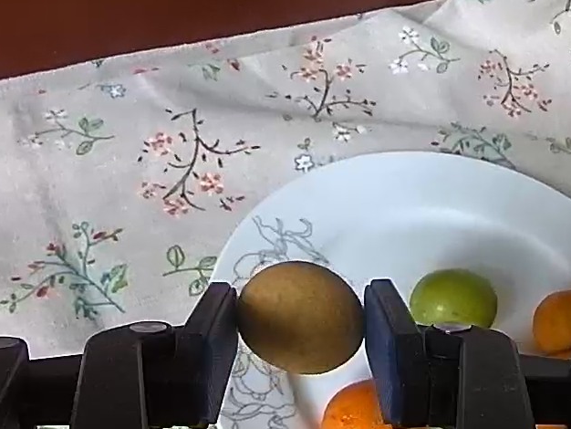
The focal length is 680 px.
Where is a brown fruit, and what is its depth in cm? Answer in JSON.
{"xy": [302, 321], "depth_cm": 14.2}
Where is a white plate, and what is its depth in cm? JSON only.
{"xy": [408, 214], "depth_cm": 30.2}
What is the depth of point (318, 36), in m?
0.388
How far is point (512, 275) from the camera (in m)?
0.289
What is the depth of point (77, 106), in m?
0.308
